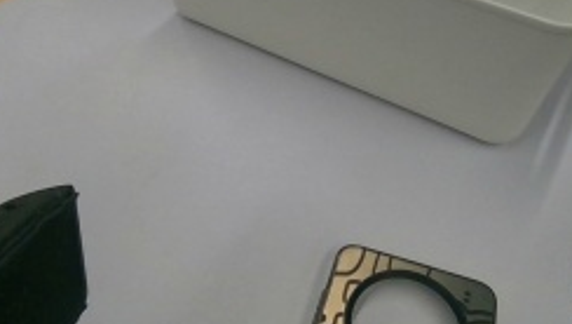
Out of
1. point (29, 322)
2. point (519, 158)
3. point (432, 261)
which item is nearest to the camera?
point (29, 322)

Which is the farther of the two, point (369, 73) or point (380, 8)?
point (369, 73)

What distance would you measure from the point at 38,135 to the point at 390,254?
0.723 ft

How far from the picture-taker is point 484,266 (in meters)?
0.262

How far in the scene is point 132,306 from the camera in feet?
0.791

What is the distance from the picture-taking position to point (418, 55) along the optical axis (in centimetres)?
29.3

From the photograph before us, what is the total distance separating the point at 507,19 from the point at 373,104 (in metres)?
0.105

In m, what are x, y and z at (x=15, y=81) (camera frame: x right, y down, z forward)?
(-0.183, -0.055, 0.340)

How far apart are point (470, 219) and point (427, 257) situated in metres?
0.037

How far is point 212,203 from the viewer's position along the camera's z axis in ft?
0.925

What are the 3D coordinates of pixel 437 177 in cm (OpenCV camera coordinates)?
(8.9, 0.9, 30.1)

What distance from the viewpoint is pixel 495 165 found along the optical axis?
30.8 cm

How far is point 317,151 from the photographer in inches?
12.19

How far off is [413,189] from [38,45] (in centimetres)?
28.0

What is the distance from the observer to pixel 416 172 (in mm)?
302

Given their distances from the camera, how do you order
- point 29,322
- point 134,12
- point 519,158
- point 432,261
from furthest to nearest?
point 134,12, point 519,158, point 432,261, point 29,322

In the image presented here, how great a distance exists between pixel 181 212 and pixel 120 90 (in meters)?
0.110

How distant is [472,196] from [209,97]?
0.572 feet

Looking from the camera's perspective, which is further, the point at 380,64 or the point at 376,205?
the point at 380,64

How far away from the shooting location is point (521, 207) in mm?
288

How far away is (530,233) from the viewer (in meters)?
0.277

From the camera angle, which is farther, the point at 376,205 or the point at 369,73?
the point at 369,73

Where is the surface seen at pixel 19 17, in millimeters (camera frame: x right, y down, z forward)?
(-203, -110, 386)
